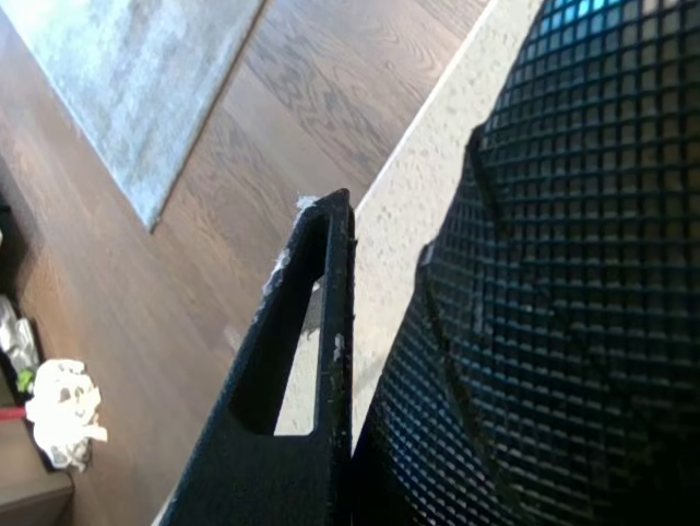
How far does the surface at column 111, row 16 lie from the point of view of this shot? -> around 7.3 ft
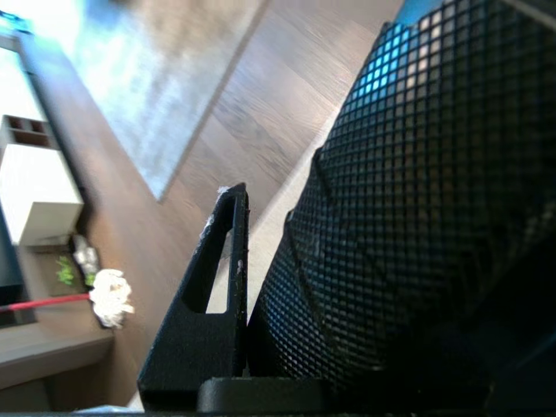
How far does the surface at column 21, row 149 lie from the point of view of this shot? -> around 8.4 ft
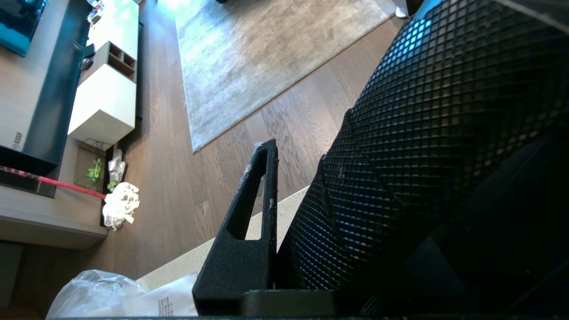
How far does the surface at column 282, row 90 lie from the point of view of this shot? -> around 6.2 ft
